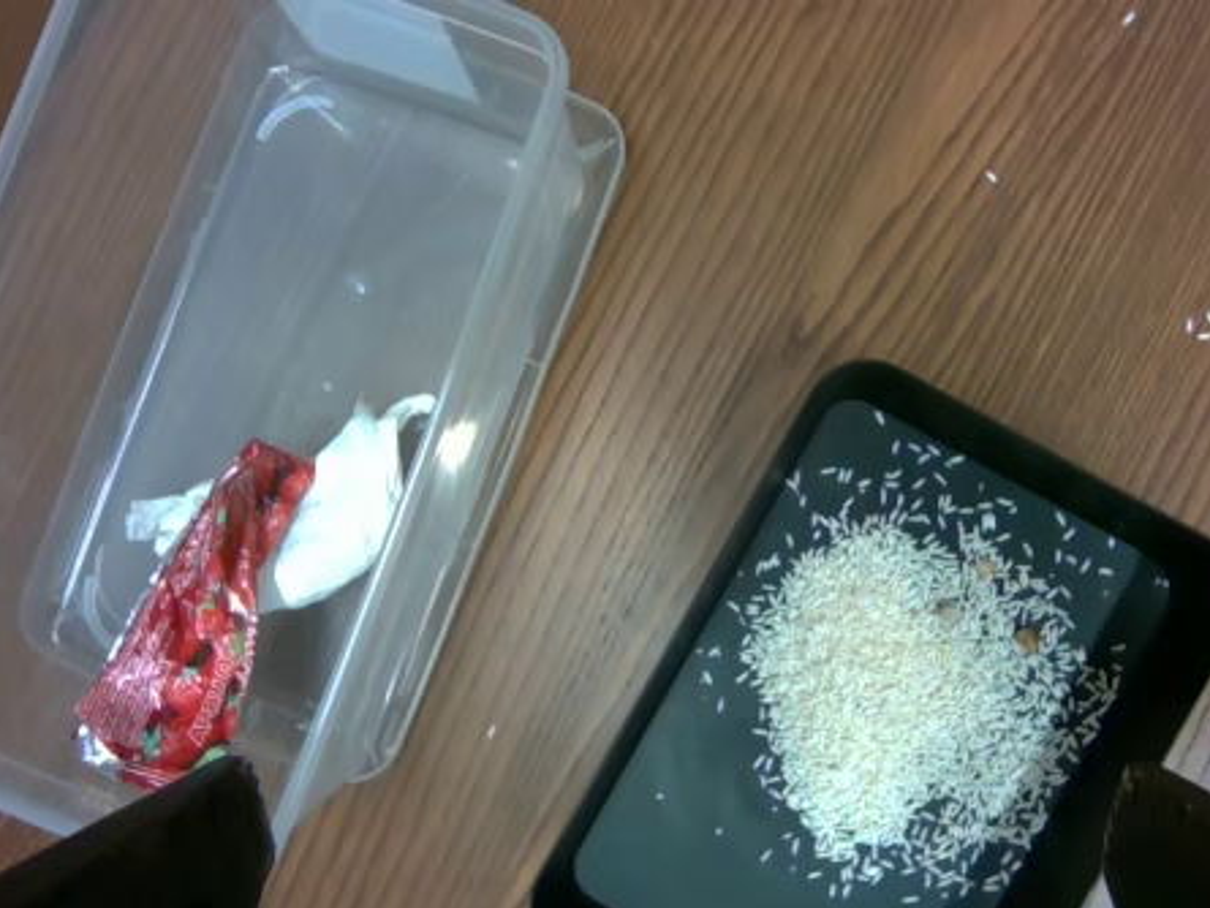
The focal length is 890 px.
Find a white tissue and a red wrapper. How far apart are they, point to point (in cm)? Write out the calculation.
White tissue: pixel (330, 545), depth ≈ 36.3 cm
Red wrapper: pixel (161, 702), depth ≈ 32.6 cm
Gap in the image plane ≈ 7.4 cm
Depth gap = 36.3 − 32.6 = 3.7 cm
Total distance = √(gap in the image plane² + depth gap²) = √(7.4² + 3.7²) = 8.3 cm
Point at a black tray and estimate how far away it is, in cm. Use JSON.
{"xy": [664, 901], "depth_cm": 38.2}
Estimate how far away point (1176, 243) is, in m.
0.379
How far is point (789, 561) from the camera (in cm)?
38.3
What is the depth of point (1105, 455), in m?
0.378
